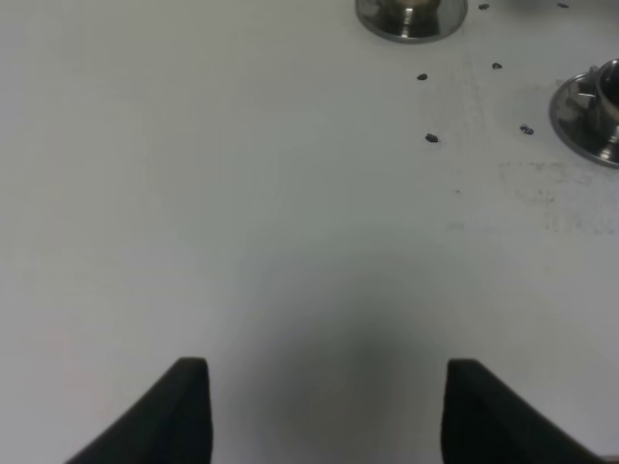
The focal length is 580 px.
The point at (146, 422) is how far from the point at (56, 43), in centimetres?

43.4 cm

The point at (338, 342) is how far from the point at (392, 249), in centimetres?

7.1 cm

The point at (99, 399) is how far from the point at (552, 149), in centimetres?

33.5 cm

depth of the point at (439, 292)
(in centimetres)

35.5 cm

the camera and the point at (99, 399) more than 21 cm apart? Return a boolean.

true

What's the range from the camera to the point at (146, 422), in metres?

0.093 m

